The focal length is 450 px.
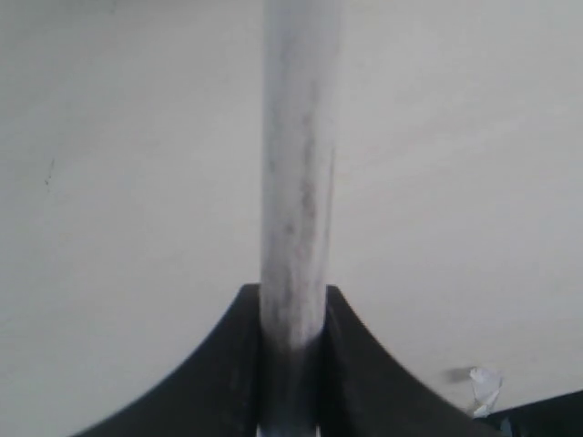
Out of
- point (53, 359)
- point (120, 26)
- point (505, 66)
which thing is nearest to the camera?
point (505, 66)

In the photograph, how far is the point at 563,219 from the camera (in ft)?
0.85

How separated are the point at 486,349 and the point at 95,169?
0.28 meters

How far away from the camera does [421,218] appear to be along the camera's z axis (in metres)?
0.27

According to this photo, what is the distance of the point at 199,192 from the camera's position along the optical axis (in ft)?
0.95

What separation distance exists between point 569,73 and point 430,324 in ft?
0.54

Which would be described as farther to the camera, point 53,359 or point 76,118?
point 53,359

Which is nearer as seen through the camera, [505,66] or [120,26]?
[505,66]

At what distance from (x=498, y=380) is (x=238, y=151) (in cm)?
22.1

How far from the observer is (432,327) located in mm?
288

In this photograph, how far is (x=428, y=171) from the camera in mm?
265

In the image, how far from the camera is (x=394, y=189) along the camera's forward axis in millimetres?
270

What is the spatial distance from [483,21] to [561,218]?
12.0 centimetres

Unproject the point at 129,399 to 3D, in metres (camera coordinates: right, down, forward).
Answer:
(-0.120, 0.150, 0.338)

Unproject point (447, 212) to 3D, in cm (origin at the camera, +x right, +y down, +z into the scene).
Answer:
(9.4, 0.9, 26.9)

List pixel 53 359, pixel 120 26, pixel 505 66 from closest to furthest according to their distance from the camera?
pixel 505 66, pixel 120 26, pixel 53 359

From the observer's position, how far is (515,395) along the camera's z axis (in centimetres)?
29.1

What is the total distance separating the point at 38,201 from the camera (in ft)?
1.01

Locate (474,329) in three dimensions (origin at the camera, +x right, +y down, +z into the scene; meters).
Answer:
(0.116, 0.082, 0.284)

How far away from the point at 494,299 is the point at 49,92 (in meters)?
0.31

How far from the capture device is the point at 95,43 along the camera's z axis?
0.28 meters

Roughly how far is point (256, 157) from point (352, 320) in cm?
19.3
